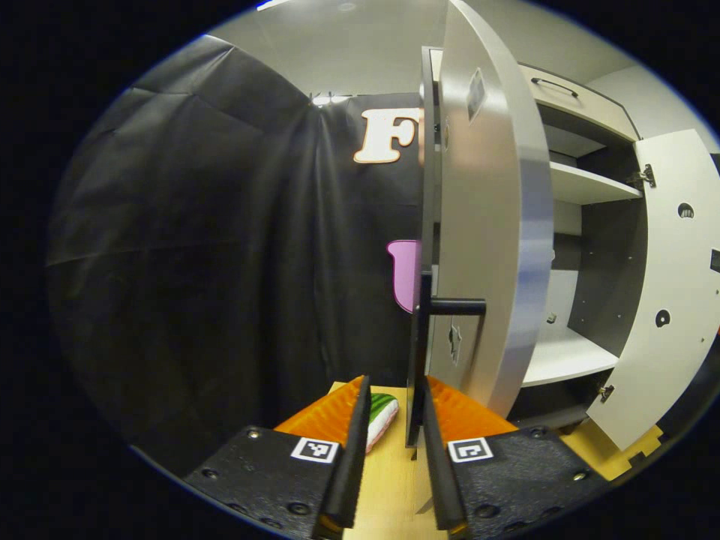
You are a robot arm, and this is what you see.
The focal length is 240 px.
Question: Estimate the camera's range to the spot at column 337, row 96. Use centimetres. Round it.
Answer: 75 cm

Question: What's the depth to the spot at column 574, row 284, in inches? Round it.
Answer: 19 in

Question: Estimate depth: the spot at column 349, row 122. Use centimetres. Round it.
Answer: 77 cm

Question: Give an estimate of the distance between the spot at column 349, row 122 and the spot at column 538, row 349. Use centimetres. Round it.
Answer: 106 cm

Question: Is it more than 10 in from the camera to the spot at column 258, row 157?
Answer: yes

